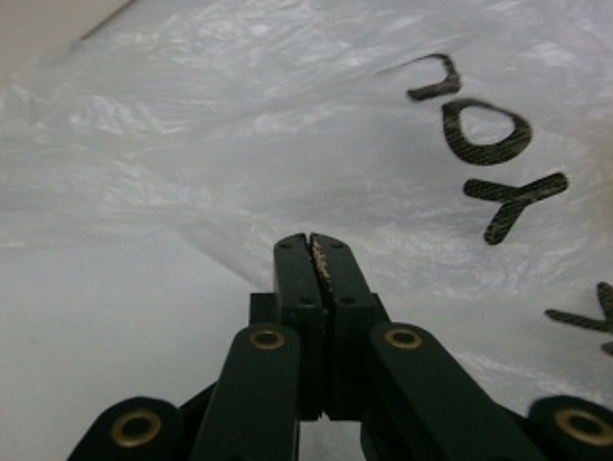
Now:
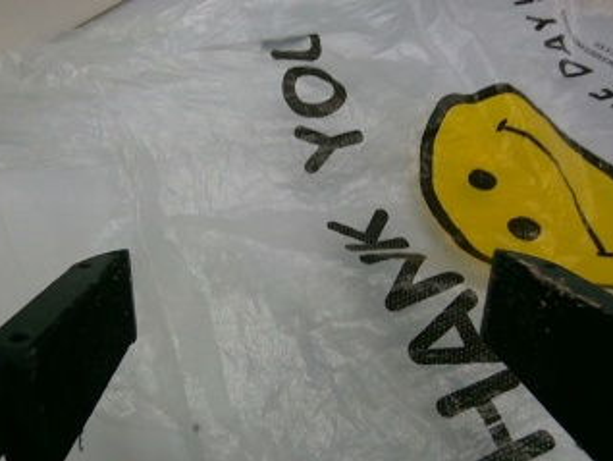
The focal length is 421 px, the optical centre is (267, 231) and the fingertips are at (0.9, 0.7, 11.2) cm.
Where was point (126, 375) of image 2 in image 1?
out of view
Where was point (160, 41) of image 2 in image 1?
[208, 47]
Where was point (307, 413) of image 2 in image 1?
out of view
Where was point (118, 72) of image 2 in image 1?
[174, 103]
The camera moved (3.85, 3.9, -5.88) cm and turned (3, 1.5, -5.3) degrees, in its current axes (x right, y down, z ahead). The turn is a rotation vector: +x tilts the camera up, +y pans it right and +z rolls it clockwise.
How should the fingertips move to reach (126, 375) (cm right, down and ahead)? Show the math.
In image 1: out of view, so can't triangulate
Depth ≈ 14.5 cm
Right of the camera = (x - centre x) * depth / focal length = (126 - 267) * 14.5 / 421 = -4.9 cm
Down from the camera = (y - centre y) * depth / focal length = (375 - 231) * 14.5 / 421 = 5.0 cm
From the fingertips = (right, down, depth) - fingertips = (-4.9, 5.0, 14.5) - (0.9, 0.7, 11.2) = (-5.8, 4.3, 3.3) cm
Is that point where the fingertips would close? no
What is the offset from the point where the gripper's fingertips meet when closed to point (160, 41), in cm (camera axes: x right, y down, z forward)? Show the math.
In image 1: (208, 47)
Lens distortion: small
Corrected for the turn = (208, 47) rotated by (-3, -1.5, 5.3) degrees = (214, 67)
Disparity in x = 214 - 160 = 54 px
Pixels from centre = 214 - 267 = -53 px
Depth = (focal length * move right - pixels from centre * move ahead) / disparity = (421 * 3.85 - (-53) * (-5.88)) / 54 = (1620.85 - 311.64) / 54 = 1309.21 / 54 = 24.2 cm
Right of the camera = (x - centre x) * depth / focal length = (160 - 267) * 24.2 / 421 = -6.2 cm
Down from the camera = (y - centre y) * depth / focal length = (41 - 231) * 24.2 / 421 = -10.9 cm
From the fingertips = (right, down, depth) - fingertips = (-6.2, -10.9, 24.2) - (0.9, 0.7, 11.2) = (-7.1, -11.6, 13.0) cm
Is that point where the fingertips would close? no
